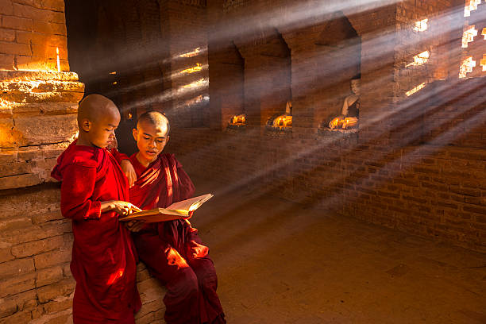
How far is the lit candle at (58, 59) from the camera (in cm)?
253.5
